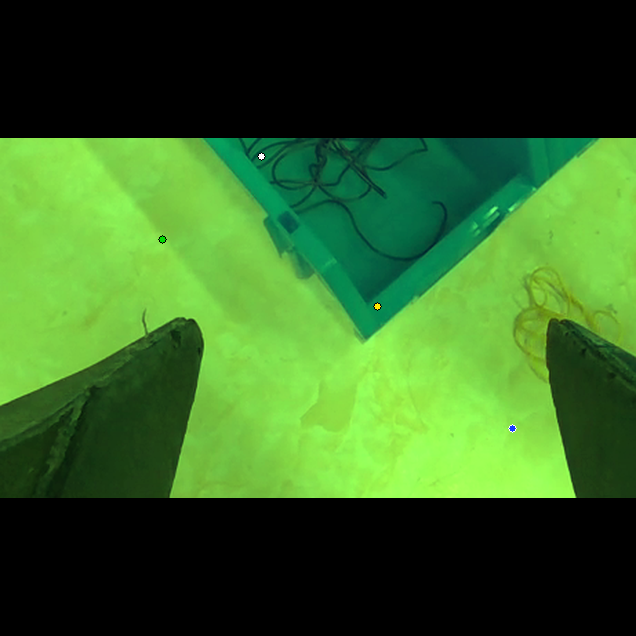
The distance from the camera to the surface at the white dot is 40.9 cm.
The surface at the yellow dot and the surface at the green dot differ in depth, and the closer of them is the surface at the yellow dot.
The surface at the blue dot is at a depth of 38.5 cm.
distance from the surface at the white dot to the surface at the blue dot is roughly 24.8 cm
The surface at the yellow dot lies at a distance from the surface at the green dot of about 16.4 cm.
